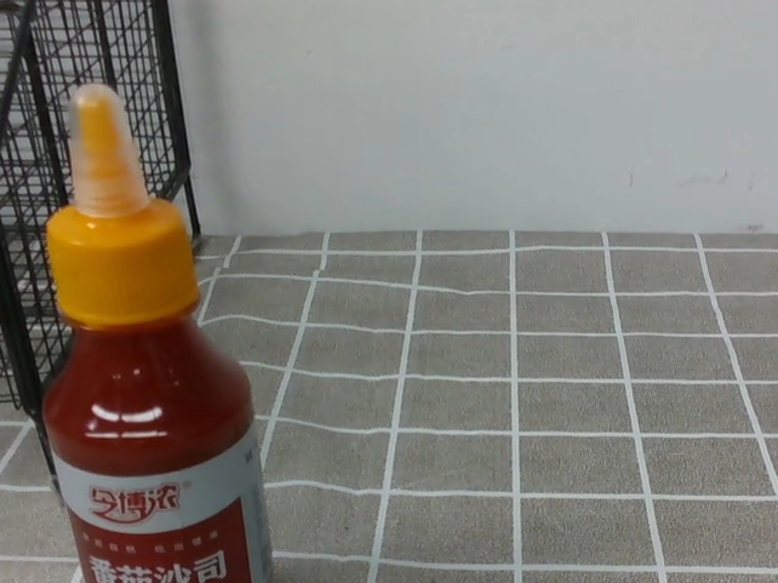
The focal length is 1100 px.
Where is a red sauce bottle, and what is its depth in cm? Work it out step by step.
Position in the image: (149, 411)
Edges: (44, 414), (249, 386)
Apparent size = √((249 - 44)² + (414 - 386)²) = 207 px
Real size ≈ 5.1 cm
Distance from the camera = focal length × real size / apparent size = 1100 × 5.1 / 207 = 27.1 cm
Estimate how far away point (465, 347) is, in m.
0.50
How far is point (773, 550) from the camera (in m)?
0.39
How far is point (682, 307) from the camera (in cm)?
53.4
